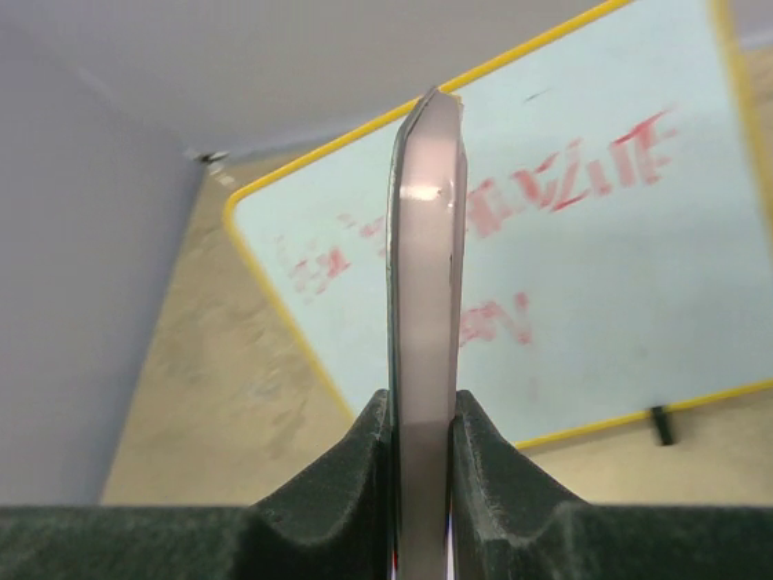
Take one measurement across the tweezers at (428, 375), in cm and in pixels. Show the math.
Real size: about 1.2 cm
Opposite edges: (390, 374), (455, 376)
Size in pixels = sqrt((455 - 390)^2 + (376 - 374)^2) = 65 px
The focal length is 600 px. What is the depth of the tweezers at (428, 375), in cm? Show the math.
Distance = focal length * real size / size in pixels = 600 * 1.2 / 65 = 11.1 cm
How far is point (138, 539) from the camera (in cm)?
3.3
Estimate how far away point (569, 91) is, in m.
0.35
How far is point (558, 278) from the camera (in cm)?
41.6
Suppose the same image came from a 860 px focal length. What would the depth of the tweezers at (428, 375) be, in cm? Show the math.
Distance = focal length * real size / size in pixels = 860 * 1.2 / 65 = 15.9 cm
